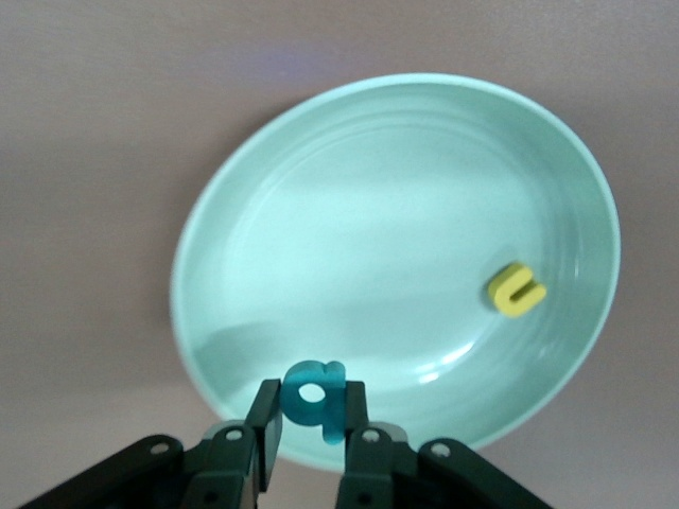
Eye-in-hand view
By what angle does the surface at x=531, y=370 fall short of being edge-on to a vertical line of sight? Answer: 53°
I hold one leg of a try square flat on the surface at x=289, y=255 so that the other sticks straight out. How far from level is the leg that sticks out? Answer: 88°
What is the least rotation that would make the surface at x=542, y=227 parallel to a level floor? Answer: 24°
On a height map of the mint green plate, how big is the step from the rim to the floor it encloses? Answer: 1 inch
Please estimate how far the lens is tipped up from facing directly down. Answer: 24°
